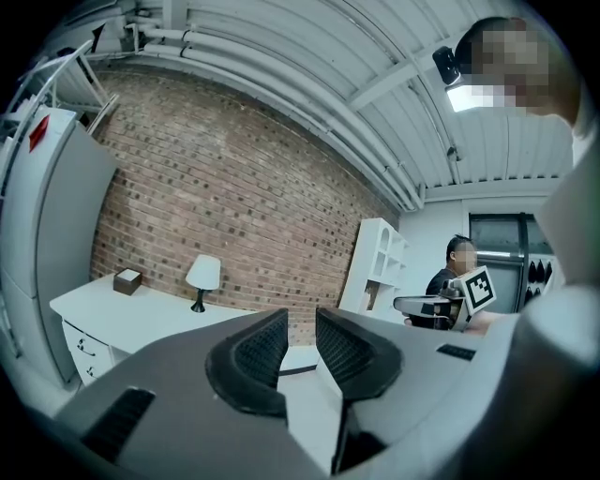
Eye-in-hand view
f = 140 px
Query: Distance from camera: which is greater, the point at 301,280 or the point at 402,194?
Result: point at 402,194
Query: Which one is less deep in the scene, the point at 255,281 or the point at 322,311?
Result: point at 322,311
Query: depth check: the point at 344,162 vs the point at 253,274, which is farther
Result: point at 344,162
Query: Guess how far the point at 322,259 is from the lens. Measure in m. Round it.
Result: 1.4
